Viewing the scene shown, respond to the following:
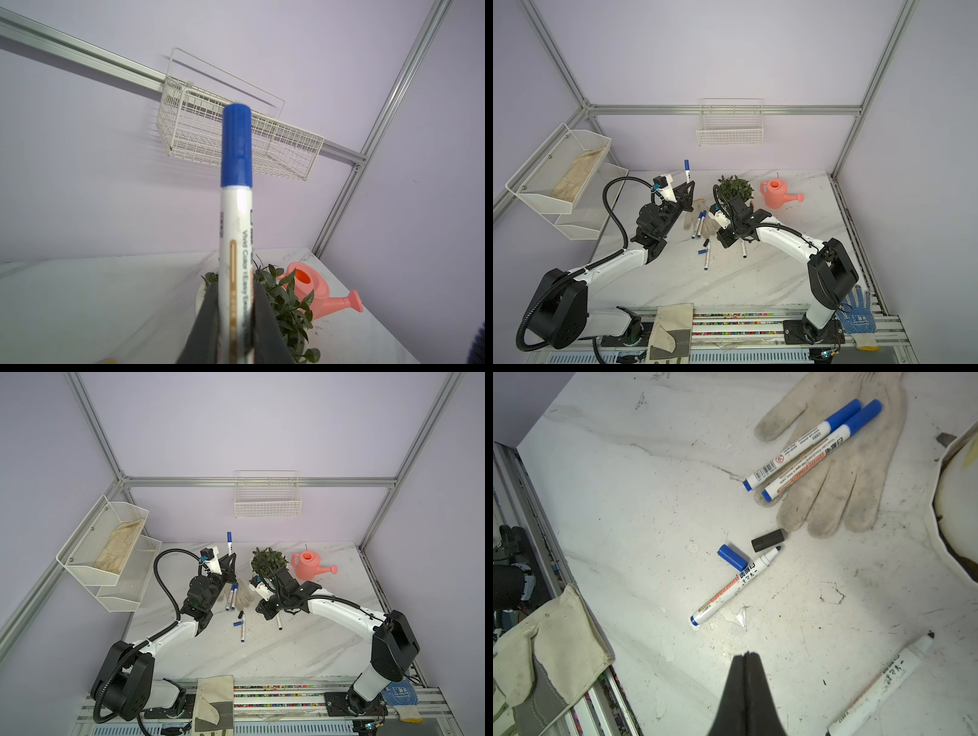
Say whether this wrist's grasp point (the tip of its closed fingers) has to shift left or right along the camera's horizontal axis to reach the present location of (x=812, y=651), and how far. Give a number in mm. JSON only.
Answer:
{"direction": "right", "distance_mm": 73}

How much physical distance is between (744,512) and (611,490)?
0.22 meters

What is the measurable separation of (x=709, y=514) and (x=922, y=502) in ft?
0.72

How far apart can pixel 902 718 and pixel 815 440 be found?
0.830 ft

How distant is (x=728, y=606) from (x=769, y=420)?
20.9cm

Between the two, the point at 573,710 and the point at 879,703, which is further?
the point at 573,710

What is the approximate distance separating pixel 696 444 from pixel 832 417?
0.549ft

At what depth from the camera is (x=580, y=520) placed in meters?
0.33

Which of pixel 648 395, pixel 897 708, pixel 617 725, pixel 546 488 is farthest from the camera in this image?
pixel 546 488

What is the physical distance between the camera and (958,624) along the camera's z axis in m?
0.17

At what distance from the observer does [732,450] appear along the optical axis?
25.4cm

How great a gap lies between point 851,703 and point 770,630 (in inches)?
3.63

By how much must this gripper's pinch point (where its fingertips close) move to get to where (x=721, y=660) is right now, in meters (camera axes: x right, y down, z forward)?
(-0.018, 0.061, 0.132)

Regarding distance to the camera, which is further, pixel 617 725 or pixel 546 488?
pixel 546 488

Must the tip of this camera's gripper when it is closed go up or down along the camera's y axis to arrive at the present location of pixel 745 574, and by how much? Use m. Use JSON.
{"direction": "up", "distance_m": 0.027}

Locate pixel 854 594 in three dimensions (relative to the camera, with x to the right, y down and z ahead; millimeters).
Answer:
(115, 36, 193)

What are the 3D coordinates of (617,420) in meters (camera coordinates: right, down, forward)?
(-0.186, -0.198, 0.327)

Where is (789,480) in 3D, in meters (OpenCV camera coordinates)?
(0.057, -0.072, 0.210)

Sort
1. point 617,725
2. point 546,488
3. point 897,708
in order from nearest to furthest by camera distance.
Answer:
point 897,708
point 617,725
point 546,488

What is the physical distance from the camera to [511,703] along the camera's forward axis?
0.941 ft

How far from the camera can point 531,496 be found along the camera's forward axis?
374 mm

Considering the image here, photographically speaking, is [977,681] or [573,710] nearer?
[977,681]

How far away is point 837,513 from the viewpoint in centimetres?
19.9

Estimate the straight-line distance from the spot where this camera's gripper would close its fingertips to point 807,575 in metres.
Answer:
0.14

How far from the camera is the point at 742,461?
24.7cm

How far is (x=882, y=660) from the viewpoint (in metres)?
0.18

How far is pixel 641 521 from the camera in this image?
28.7 cm
